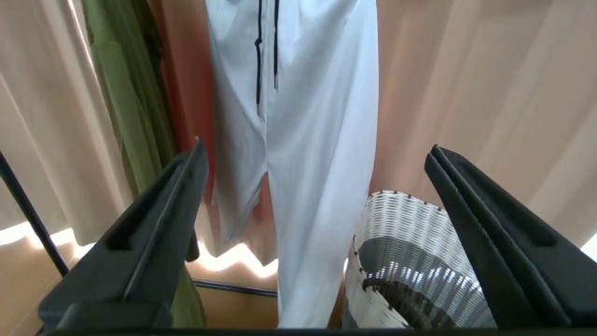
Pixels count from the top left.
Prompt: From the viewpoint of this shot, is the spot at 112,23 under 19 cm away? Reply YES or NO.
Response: NO

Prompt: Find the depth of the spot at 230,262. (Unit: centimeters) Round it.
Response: 103 cm

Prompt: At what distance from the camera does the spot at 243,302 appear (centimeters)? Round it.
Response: 94 cm

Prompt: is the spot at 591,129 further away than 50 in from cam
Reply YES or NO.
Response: NO

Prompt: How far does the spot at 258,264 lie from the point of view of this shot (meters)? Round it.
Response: 1.04 m

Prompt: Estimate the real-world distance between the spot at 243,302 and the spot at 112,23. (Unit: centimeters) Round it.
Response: 84 cm

